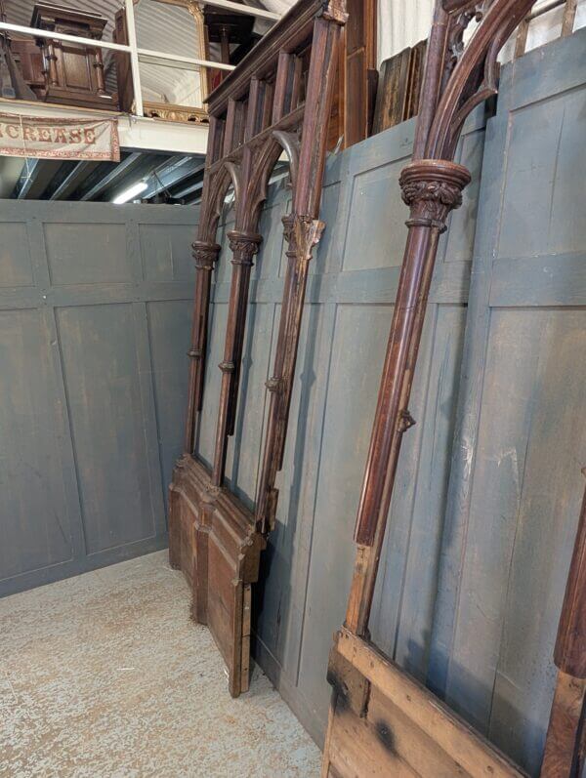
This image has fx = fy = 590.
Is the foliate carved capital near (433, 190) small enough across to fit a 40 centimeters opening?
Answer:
yes
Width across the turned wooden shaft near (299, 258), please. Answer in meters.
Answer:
Somewhere near 0.096 meters.
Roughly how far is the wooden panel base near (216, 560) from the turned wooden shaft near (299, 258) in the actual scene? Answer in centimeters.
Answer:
152.9 centimeters
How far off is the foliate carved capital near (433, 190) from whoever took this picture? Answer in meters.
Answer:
About 1.681 meters from the camera.
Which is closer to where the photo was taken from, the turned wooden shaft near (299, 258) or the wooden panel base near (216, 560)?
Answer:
The turned wooden shaft, I think.
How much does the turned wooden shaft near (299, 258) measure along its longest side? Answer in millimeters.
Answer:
2092 millimeters or so.
